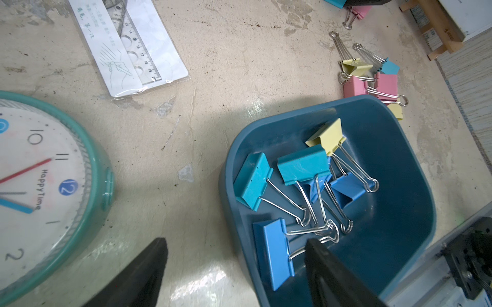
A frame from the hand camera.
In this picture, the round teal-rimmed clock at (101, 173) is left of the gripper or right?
left
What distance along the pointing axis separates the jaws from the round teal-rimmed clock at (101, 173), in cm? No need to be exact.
approximately 4 cm
